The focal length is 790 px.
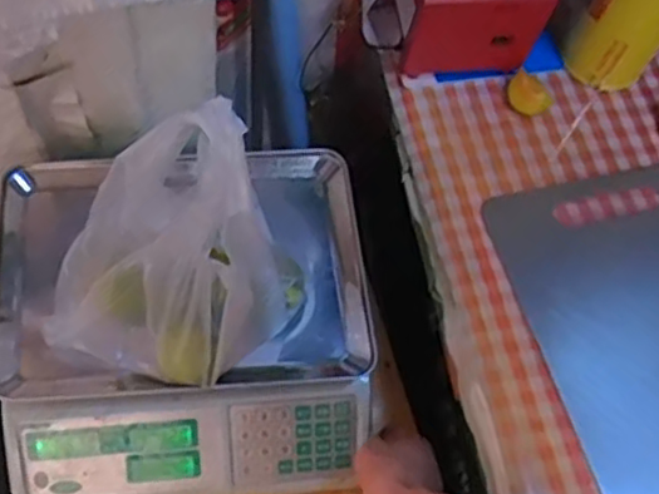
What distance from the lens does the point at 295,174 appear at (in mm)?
788

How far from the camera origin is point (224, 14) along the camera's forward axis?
0.839m

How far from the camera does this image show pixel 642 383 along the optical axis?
2.283ft

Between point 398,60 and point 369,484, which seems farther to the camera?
point 398,60

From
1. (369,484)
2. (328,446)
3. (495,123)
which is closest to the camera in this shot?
(369,484)

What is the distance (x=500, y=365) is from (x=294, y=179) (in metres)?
0.262

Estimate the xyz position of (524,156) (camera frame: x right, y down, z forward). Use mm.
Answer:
(188, -89, 794)

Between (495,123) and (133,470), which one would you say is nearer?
(133,470)

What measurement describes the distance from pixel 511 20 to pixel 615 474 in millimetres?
409

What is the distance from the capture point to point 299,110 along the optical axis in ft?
3.064

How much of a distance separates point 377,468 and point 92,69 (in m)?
0.433

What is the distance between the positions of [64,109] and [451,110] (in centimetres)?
38.4

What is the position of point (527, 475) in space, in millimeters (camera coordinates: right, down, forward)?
(154, 179, 643)

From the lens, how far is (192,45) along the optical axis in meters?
0.716

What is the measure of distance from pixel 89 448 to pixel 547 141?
20.71 inches

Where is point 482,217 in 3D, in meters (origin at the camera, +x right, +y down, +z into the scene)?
(0.139, -0.027, 0.742)

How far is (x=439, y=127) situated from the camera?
2.623 ft

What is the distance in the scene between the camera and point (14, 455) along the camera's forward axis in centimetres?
68.7

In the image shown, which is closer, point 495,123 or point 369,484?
point 369,484

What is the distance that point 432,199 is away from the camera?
75.4 centimetres

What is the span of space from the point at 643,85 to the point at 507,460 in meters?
0.432

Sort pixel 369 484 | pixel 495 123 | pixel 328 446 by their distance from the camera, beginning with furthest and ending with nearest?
pixel 495 123 → pixel 328 446 → pixel 369 484

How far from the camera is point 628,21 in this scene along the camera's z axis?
0.773 meters
